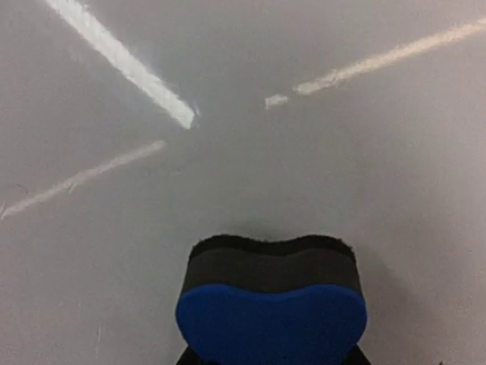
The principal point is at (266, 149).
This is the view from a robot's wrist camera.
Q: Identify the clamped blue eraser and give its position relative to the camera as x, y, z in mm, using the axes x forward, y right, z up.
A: (64, 1, -29)
